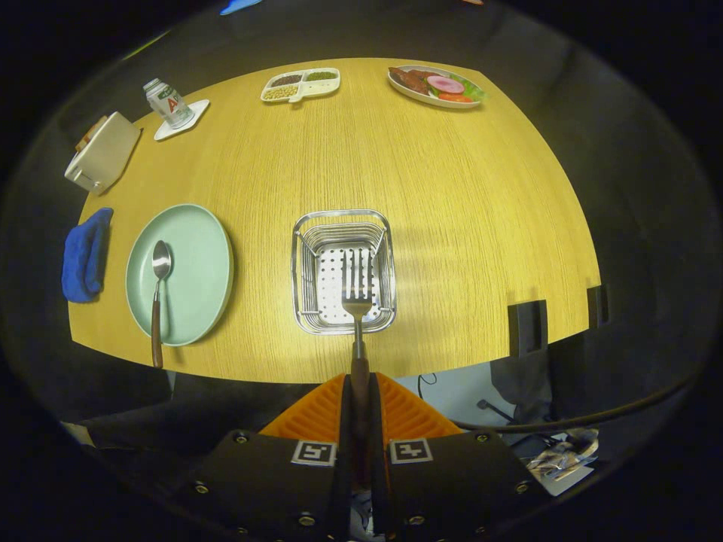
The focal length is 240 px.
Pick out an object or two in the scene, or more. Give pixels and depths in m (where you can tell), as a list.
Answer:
- white coaster (198, 110)
- blue cloth (84, 254)
- fork (356, 290)
- wire cutlery holder (343, 226)
- pale green plate (199, 256): 0.274 m
- divided snack dish (300, 83)

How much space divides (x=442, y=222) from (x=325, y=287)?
0.17 metres

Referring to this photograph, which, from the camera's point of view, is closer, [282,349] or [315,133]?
[282,349]

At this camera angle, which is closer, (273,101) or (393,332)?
(393,332)

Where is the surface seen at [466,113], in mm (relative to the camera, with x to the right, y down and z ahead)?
(198, -345, 330)

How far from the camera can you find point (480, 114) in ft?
1.09

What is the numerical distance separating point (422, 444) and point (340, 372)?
212 mm

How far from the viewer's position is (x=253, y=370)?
25.5cm

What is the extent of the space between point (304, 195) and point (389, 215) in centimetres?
11.5

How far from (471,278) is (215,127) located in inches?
21.39

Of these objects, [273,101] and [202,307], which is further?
[273,101]

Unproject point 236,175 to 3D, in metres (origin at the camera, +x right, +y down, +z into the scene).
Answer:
(-0.187, -0.164, 0.303)

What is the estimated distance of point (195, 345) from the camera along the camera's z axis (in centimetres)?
25.8

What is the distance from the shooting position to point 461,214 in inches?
11.60

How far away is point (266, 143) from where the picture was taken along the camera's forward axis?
0.31 m

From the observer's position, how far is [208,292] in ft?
0.88

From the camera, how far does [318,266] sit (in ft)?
0.90

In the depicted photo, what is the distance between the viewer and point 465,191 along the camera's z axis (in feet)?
0.99
